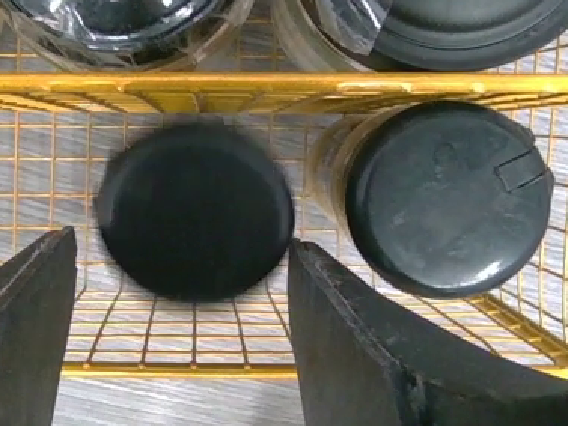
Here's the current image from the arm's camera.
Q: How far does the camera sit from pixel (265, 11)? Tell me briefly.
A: Roughly 252 mm.
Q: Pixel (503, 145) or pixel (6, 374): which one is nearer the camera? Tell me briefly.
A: Closer: pixel (6, 374)
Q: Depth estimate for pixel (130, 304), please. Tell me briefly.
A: About 274 mm from the camera.
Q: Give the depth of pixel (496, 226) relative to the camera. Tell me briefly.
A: It's about 139 mm away.
